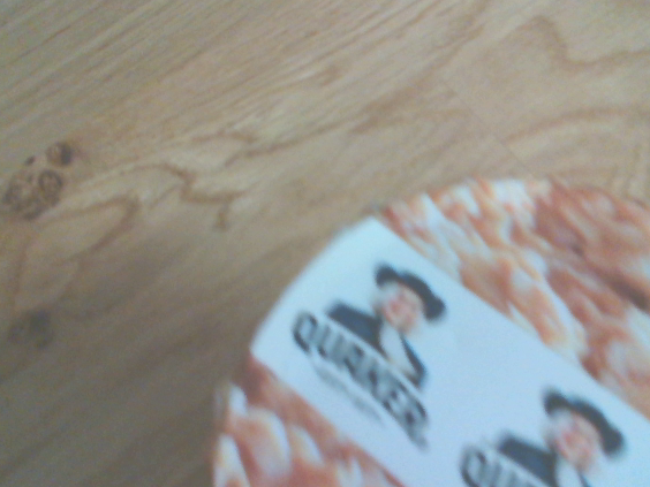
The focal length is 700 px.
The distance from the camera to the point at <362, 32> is 8.2 inches.
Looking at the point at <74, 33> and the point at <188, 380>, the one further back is the point at <74, 33>.
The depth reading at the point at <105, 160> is 7.5 inches.
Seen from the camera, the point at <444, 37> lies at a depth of 8.2 inches.
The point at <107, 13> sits 8.2 inches from the camera.
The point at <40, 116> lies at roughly 7.7 inches from the camera.
